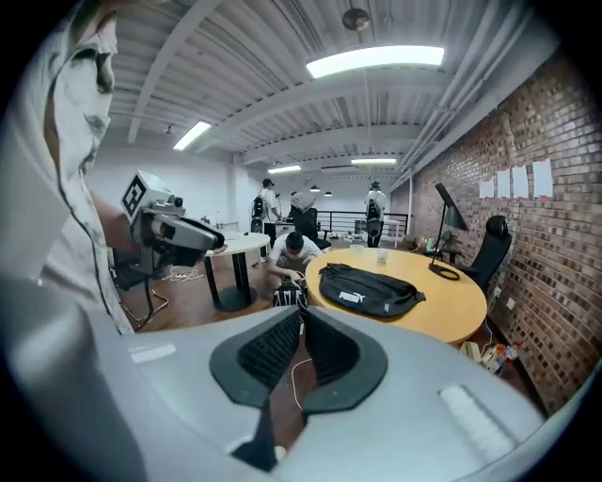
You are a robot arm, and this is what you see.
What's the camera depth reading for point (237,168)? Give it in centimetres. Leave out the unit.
420
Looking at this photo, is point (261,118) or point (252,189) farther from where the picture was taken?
point (252,189)
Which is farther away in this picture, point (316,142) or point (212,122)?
point (316,142)
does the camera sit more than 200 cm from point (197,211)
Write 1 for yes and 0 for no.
1
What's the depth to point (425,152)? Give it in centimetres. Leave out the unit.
270
